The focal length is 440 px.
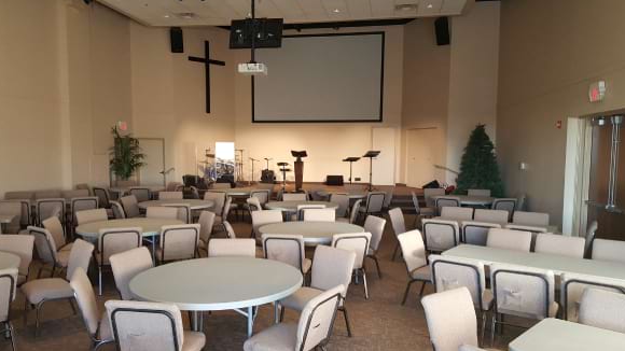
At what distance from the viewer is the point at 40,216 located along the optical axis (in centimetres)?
727

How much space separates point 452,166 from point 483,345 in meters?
9.31

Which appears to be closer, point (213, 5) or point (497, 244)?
point (497, 244)

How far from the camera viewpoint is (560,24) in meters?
7.89

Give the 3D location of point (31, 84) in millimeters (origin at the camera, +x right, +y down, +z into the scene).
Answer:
(-5805, -1881, 9172)

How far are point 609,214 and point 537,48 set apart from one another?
408cm

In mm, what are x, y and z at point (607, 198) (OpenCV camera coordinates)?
(4348, 343, 6537)

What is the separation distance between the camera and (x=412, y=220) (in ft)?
35.5

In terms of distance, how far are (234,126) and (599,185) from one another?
12.6 meters

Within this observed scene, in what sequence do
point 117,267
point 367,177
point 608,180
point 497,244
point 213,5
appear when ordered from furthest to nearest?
1. point 367,177
2. point 213,5
3. point 608,180
4. point 497,244
5. point 117,267

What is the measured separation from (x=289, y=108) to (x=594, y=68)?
11.1 m

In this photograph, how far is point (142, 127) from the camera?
13.3 metres

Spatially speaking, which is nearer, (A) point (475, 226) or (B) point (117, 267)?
(B) point (117, 267)

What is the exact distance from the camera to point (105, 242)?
15.9ft

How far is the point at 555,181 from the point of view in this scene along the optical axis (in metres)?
7.98

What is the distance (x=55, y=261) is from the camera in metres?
4.78

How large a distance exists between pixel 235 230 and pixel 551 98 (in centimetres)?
661

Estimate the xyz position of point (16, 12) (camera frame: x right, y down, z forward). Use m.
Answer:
(-5.85, -3.23, 8.79)

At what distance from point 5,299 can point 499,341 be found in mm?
4119

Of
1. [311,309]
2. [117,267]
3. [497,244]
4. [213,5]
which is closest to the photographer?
[311,309]

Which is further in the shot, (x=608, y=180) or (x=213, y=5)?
(x=213, y=5)

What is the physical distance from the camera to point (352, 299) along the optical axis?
5.09m

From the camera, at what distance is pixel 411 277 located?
4543 mm
